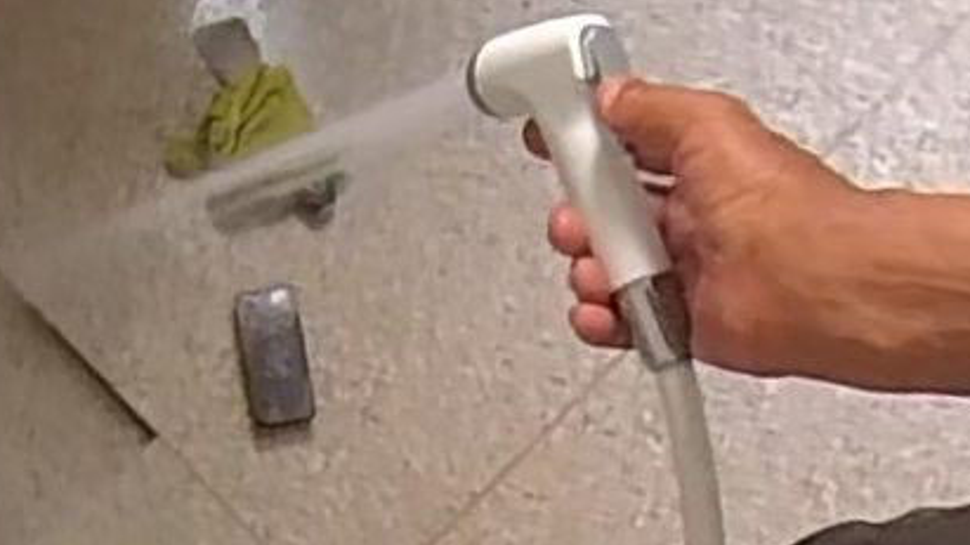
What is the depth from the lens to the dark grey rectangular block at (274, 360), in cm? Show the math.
Edges: (261, 289), (285, 433)
Physical size across the view ≈ 11.3 cm
Apparent size = √((285 - 261)² + (433 - 289)²) = 146 px
Focal length ≈ 1470 px
Distance from the camera = focal length · physical size / apparent size = 1470 · 11.3 / 146 = 113.8 cm
